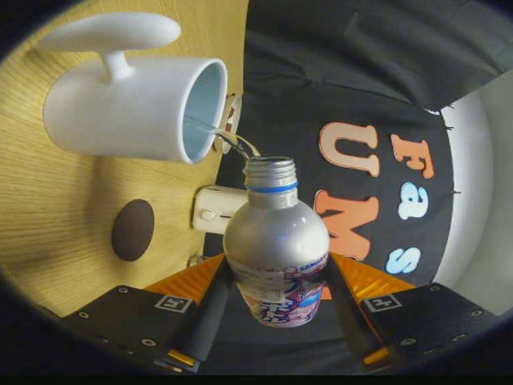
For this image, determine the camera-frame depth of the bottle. 10.8 cm
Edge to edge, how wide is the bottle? 6.0 cm
